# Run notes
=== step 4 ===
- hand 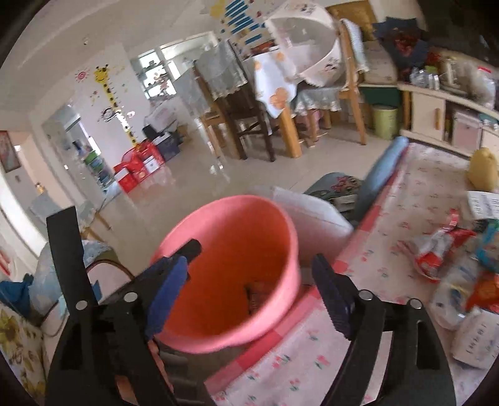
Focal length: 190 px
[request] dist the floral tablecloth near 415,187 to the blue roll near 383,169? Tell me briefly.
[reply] approx 2.7 inches
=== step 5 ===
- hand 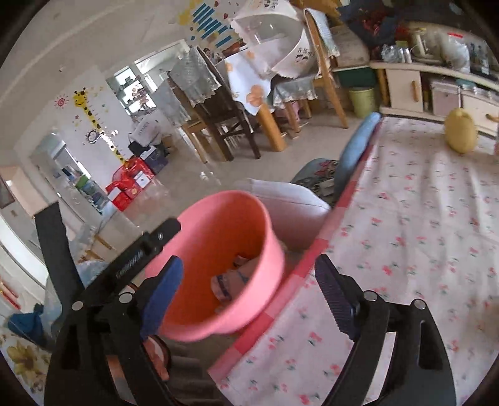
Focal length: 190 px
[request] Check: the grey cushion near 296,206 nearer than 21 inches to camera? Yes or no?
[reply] Yes
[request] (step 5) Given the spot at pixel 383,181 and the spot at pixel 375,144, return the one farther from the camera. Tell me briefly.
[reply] Probably the spot at pixel 375,144.
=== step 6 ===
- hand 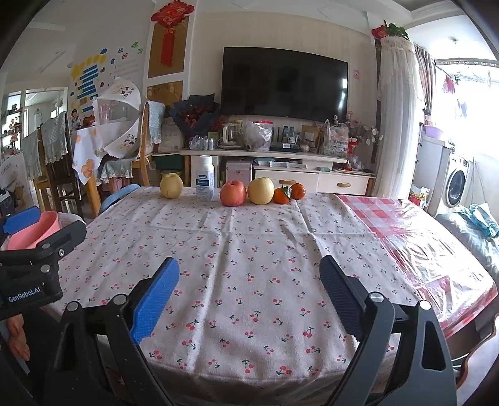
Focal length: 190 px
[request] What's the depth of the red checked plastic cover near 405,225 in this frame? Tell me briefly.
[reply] Looks like 18.4 inches.
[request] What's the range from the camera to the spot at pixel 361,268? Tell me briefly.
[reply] Depth: 12.3 inches.
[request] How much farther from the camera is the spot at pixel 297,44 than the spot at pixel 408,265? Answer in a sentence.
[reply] Depth difference is 40.5 inches.
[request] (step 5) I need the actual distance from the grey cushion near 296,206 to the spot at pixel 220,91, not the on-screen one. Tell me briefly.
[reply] About 43.6 inches, straight-line.
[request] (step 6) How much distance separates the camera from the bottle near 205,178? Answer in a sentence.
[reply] The bottle near 205,178 sits about 21.5 inches away.
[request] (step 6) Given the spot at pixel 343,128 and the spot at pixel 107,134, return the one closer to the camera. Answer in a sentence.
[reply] The closer one is the spot at pixel 107,134.
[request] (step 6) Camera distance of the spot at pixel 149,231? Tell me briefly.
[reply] Somewhere near 15.9 inches.
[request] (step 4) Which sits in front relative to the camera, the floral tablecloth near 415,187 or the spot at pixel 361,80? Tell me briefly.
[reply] the floral tablecloth near 415,187
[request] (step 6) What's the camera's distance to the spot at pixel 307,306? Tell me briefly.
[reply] About 9.7 inches.
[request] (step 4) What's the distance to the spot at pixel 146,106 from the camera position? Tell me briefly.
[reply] Close to 96.5 inches.
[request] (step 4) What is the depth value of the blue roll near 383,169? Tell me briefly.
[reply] Close to 10.9 inches.
